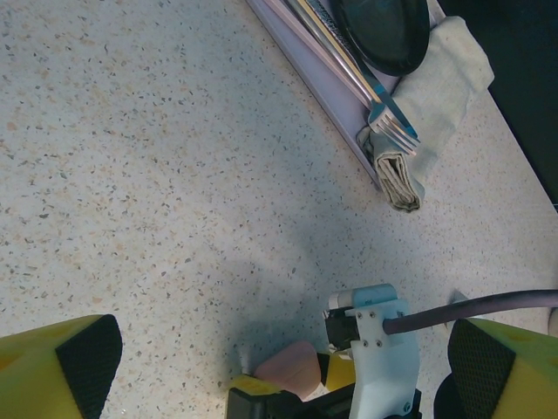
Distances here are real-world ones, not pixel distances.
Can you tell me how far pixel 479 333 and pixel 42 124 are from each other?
23.5 cm

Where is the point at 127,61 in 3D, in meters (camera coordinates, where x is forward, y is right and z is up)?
(0.225, -0.101, 0.099)

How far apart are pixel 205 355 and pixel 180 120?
0.172 metres

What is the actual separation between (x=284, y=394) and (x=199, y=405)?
79 mm

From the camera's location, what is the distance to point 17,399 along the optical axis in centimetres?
6.2

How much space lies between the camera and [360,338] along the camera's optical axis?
0.594ft

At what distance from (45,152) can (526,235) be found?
0.671 meters

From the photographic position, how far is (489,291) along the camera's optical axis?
0.490 metres

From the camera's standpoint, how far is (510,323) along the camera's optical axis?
52.3 cm

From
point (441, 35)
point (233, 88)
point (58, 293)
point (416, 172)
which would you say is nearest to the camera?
point (58, 293)

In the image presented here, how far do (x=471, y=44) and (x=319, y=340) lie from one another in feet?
1.267

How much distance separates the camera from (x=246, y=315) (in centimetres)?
26.8

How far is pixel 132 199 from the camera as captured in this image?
22.4 centimetres

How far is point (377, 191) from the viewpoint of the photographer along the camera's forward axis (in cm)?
36.0

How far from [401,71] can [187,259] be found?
29.3cm

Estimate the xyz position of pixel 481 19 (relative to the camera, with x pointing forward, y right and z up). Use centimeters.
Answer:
(43.8, 26.4, 24.7)

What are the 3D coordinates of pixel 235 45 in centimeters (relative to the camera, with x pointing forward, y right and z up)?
(27.1, -3.5, 13.1)

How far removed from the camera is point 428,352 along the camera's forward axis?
15.79 inches

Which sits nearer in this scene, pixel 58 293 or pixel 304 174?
pixel 58 293

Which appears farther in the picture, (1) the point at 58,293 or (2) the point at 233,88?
(2) the point at 233,88

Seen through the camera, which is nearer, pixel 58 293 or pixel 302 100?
pixel 58 293

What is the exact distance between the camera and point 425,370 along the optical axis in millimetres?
398

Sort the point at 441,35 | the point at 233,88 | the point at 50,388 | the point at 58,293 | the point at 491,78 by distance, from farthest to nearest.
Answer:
the point at 491,78, the point at 441,35, the point at 233,88, the point at 58,293, the point at 50,388
